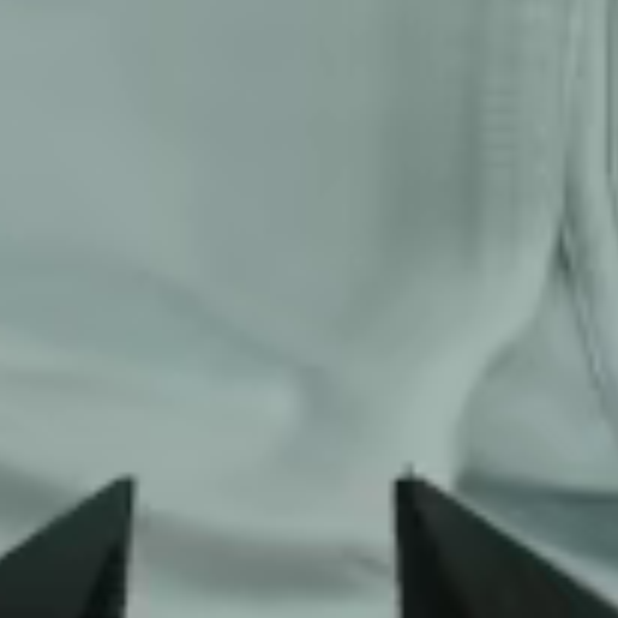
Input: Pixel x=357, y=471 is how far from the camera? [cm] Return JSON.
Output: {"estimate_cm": 26.4}
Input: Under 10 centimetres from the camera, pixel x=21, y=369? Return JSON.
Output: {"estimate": false}
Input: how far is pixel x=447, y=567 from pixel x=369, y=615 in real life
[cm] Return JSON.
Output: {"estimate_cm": 11.4}
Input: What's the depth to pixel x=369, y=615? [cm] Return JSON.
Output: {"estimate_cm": 27.6}
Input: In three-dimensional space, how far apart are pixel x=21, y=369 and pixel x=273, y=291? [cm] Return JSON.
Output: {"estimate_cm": 5.3}
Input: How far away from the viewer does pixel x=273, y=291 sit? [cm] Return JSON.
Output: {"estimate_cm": 25.6}
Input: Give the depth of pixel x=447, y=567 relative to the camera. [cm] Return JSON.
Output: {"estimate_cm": 16.6}
